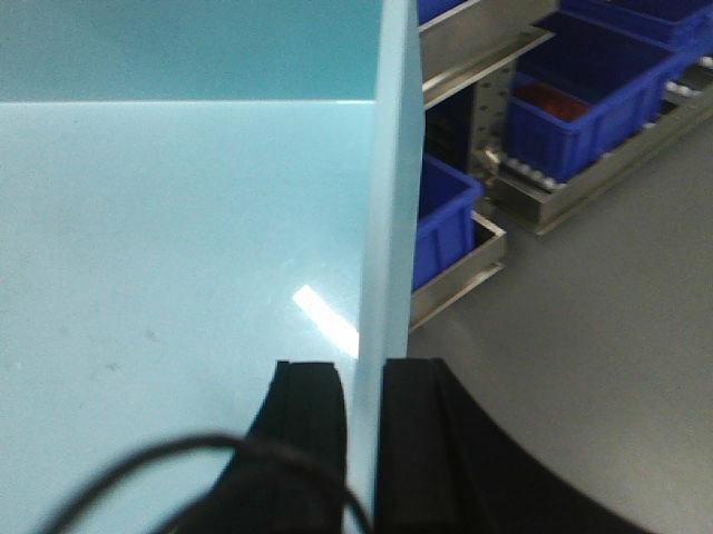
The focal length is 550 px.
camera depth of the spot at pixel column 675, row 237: 133.5cm
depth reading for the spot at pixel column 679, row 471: 103.0cm
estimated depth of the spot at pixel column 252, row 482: 7.6cm
